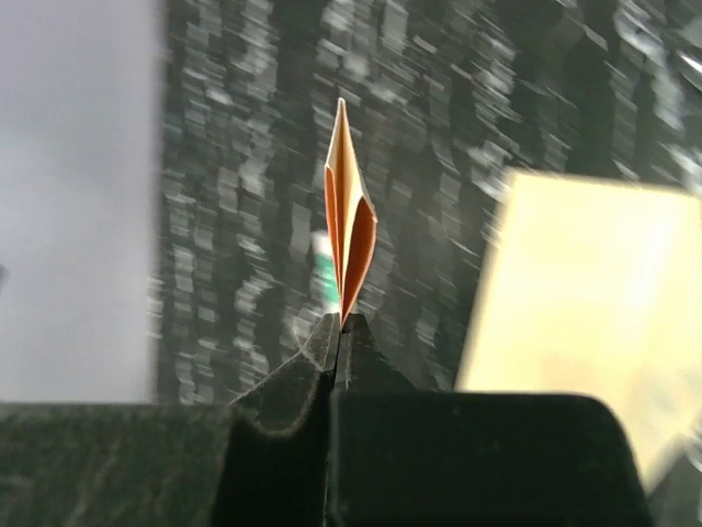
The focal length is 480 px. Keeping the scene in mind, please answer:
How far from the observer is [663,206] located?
0.932 feet

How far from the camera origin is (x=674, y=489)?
0.910ft

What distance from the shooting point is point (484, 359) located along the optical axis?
365 millimetres

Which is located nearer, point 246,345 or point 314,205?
point 314,205

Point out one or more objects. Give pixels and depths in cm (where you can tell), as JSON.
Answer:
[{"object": "envelope", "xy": [603, 298], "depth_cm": 30.6}, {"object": "letter", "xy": [349, 220]}]

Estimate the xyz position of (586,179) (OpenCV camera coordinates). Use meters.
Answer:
(0.159, -0.057, 0.316)

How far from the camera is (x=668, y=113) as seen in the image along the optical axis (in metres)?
0.284

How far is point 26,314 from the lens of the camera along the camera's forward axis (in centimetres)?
67.3

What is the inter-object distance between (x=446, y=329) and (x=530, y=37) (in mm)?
231

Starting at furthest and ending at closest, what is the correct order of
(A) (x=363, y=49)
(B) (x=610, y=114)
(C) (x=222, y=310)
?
1. (C) (x=222, y=310)
2. (A) (x=363, y=49)
3. (B) (x=610, y=114)

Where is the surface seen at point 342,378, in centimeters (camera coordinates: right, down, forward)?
(-0.2, 2.2, 9.1)

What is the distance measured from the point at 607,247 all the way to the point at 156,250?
0.644m

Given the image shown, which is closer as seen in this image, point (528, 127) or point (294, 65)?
point (528, 127)

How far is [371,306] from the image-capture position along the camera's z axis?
0.445 meters

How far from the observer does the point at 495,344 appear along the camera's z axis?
0.358 metres

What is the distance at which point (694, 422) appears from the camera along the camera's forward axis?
0.270m

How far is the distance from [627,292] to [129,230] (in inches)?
28.26

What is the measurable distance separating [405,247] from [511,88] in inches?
6.04
